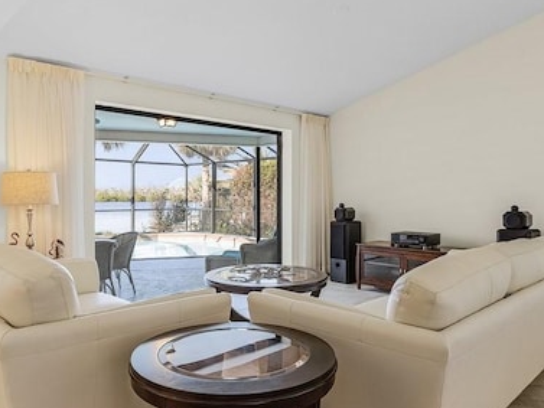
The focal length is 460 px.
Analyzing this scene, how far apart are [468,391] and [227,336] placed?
3.08 ft

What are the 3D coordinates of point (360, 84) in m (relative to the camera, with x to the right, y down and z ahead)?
(1.03, -1.41, 5.37)

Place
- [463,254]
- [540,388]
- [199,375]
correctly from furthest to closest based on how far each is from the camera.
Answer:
[540,388] → [463,254] → [199,375]

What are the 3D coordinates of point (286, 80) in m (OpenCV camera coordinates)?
(0.15, -1.32, 4.84)

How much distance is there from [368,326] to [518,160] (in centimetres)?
360

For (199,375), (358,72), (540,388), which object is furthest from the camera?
(358,72)

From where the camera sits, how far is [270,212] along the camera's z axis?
20.1 ft

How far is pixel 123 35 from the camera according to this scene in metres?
3.51

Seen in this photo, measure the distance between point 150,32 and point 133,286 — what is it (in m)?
2.75

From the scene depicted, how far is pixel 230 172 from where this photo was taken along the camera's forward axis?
5.87 m

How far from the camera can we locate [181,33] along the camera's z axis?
3.61 meters

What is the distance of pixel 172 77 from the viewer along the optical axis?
14.3ft

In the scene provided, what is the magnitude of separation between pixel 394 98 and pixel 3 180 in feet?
13.8

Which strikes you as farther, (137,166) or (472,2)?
(137,166)

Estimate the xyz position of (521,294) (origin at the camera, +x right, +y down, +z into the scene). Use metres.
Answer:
(1.15, 0.41, 2.17)

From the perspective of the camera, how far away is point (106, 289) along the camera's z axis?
189 inches

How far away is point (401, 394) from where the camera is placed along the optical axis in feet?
5.57

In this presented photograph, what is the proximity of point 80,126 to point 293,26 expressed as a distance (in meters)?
2.01

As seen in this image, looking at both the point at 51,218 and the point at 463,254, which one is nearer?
the point at 463,254

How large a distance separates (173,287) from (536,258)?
3.75 m

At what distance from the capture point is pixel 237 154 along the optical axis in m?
5.95

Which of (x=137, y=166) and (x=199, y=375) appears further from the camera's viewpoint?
(x=137, y=166)

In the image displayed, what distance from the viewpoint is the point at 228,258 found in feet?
16.8
